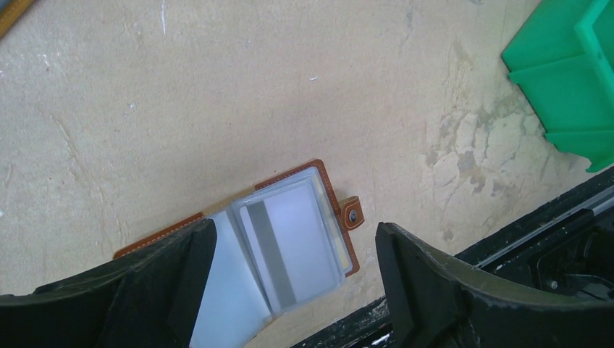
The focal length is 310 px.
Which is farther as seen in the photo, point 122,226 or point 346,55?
point 346,55

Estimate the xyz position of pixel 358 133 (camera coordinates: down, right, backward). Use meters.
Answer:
(-0.036, 0.041, -0.269)

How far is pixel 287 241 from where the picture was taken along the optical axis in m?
0.234

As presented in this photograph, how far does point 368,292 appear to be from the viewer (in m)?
0.283

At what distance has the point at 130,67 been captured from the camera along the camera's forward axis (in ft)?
0.666

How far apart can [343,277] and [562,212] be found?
0.315m

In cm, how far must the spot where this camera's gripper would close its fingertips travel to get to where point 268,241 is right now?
8.8

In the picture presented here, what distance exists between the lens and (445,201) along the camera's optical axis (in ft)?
1.018

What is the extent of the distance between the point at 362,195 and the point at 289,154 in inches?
2.97

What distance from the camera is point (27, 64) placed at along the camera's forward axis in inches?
7.21

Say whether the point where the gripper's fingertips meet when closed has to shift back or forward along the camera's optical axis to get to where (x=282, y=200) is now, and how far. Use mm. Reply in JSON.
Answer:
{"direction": "forward", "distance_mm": 82}

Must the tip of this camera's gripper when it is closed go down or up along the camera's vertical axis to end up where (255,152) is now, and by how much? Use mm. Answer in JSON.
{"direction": "up", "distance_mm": 42}

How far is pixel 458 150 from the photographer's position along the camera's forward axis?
0.312 meters

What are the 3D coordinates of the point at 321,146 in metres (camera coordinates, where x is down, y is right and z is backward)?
(-0.024, 0.009, -0.257)

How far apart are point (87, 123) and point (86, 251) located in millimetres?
82

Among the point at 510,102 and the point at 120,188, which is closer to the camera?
the point at 120,188

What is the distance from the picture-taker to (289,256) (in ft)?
0.772

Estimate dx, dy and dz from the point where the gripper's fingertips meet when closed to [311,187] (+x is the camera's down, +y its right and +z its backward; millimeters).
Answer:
(-15, 8, -93)

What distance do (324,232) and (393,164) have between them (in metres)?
0.092

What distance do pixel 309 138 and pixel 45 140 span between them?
173 mm

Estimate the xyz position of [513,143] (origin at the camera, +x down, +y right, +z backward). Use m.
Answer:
(-0.035, 0.224, -0.342)

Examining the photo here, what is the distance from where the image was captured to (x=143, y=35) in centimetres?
20.5

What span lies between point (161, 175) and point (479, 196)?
303 millimetres

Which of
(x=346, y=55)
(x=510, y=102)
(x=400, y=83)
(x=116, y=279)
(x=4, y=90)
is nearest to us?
(x=116, y=279)

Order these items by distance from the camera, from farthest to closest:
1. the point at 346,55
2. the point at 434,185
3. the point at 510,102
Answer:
1. the point at 510,102
2. the point at 434,185
3. the point at 346,55

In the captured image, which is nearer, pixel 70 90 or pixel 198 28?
pixel 70 90

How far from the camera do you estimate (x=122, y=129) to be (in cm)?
20.3
